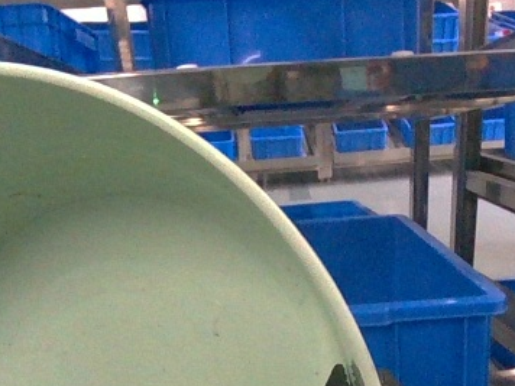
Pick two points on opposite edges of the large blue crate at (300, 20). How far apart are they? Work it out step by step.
Real size ≈ 45.4 cm
Opposite edges: (151, 28), (416, 14)
Size in the image = √((416 − 151)² + (28 − 14)²) = 265 px
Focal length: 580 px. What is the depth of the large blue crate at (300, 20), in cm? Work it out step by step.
Depth = focal length × real size ÷ size in the image = 580 × 45.4 ÷ 265 = 99.4 cm
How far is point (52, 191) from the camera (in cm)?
11.2
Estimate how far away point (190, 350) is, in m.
0.116
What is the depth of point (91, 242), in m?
0.118
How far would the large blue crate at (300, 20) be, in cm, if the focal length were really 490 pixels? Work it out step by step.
Depth = focal length × real size ÷ size in the image = 490 × 45.4 ÷ 265 = 83.9 cm
